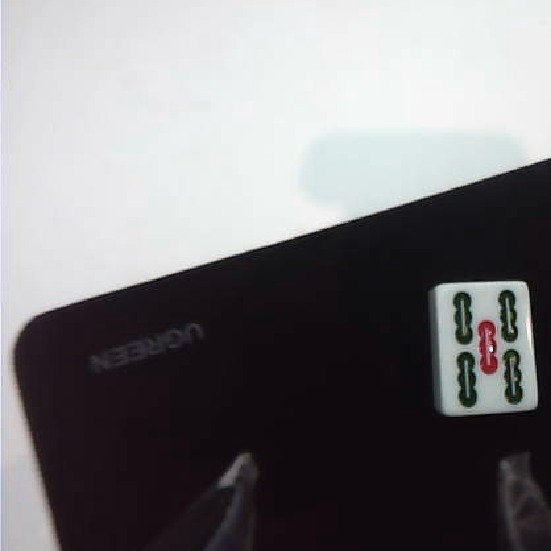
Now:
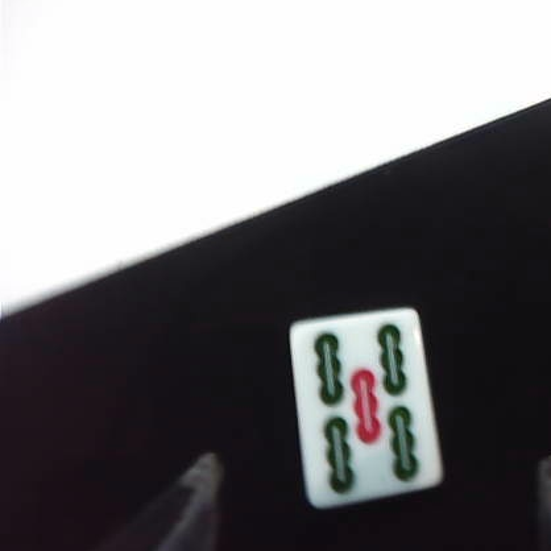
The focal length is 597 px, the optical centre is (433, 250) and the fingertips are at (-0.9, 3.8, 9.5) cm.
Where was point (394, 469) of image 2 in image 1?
[505, 394]
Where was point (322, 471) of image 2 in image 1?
[453, 389]
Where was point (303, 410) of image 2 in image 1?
[442, 345]
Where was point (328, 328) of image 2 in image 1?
[464, 289]
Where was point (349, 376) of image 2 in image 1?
[477, 324]
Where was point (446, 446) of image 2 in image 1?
[540, 381]
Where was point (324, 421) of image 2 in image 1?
[457, 354]
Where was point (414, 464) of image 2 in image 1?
[519, 392]
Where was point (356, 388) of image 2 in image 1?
[481, 334]
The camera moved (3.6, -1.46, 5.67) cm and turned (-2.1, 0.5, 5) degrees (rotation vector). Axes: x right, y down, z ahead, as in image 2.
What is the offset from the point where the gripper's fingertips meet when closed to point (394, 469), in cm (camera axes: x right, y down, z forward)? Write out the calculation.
Same point in image 1: (505, 394)
Lens distortion: small
Without the rotation = (505, 394) rotated by (2.1, -0.5, -5) degrees = (510, 364)
Parallax in x = 510 - 394 = 116 px
Pixels from centre = 510 - 433 = 77 px
Depth = (focal length * move right - pixels from centre * move ahead) / parallax = (597 * 3.6 - 77 * 5.67) / 116 = (2149.2 - 436.59) / 116 = 1712.61 / 116 = 14.8 cm
Right of the camera = (x - centre x) * depth / focal length = (394 - 433) * 14.8 / 597 = -1.0 cm
Down from the camera = (y - centre y) * depth / focal length = (469 - 250) * 14.8 / 597 = 5.4 cm
Offset = (right, down, depth) - fingertips = (-1.0, 5.4, 14.8) - (-0.9, 3.8, 9.5) = (-0.1, 1.6, 5.3) cm
Between the fingers? no
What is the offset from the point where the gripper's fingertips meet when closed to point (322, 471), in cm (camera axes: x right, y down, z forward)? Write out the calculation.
Same point in image 1: (453, 389)
Lens distortion: small
Without the rotation = (453, 389) rotated by (2.1, -0.5, -5) degrees = (459, 364)
Parallax in x = 459 - 322 = 137 px
Pixels from centre = 459 - 433 = 26 px
Depth = (focal length * move right - pixels from centre * move ahead) / parallax = (597 * 3.6 - 26 * 5.67) / 137 = (2149.2 - 147.42) / 137 = 2001.78 / 137 = 14.6 cm
Right of the camera = (x - centre x) * depth / focal length = (322 - 433) * 14.6 / 597 = -2.7 cm
Down from the camera = (y - centre y) * depth / focal length = (471 - 250) * 14.6 / 597 = 5.4 cm
Offset = (right, down, depth) - fingertips = (-2.7, 5.4, 14.6) - (-0.9, 3.8, 9.5) = (-1.8, 1.6, 5.1) cm
Between the fingers? no
